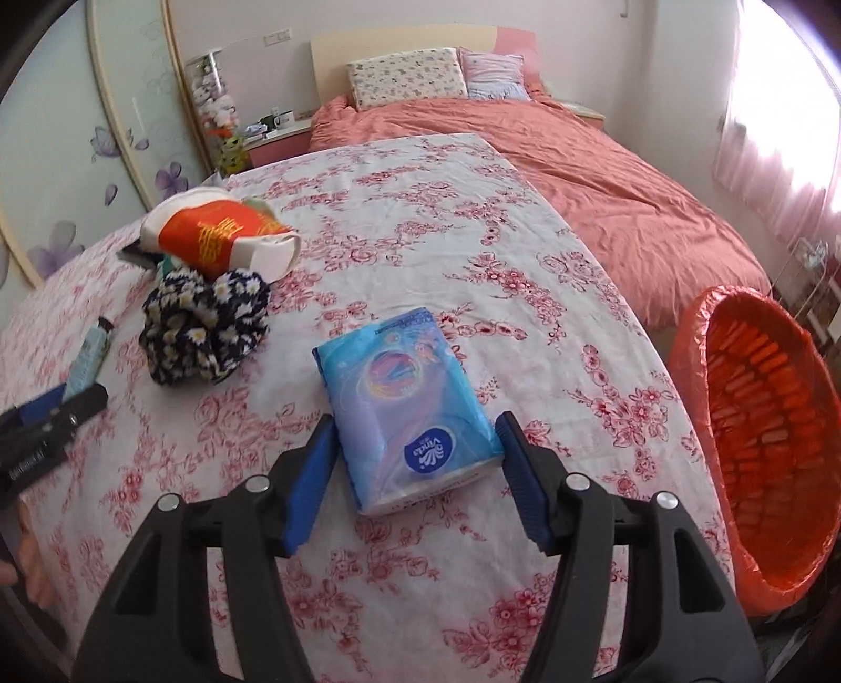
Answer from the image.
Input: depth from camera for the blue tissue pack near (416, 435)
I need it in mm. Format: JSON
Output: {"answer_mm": 103}
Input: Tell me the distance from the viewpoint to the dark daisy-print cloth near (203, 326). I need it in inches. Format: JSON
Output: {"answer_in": 4.8}
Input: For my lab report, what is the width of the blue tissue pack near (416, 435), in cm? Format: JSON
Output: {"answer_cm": 4.9}
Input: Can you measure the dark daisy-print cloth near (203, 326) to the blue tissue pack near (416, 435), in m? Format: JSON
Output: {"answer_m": 0.105}
